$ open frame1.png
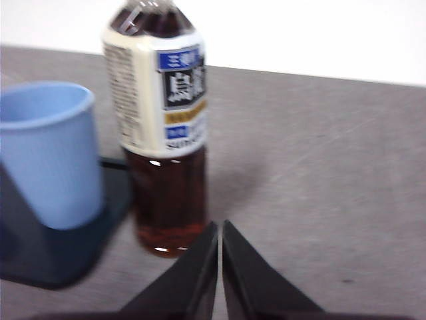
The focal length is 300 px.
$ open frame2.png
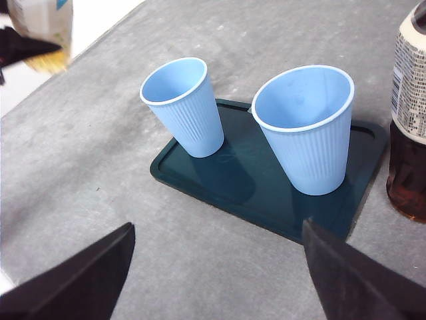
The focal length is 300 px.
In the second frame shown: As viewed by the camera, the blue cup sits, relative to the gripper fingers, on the right.
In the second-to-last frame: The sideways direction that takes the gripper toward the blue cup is left.
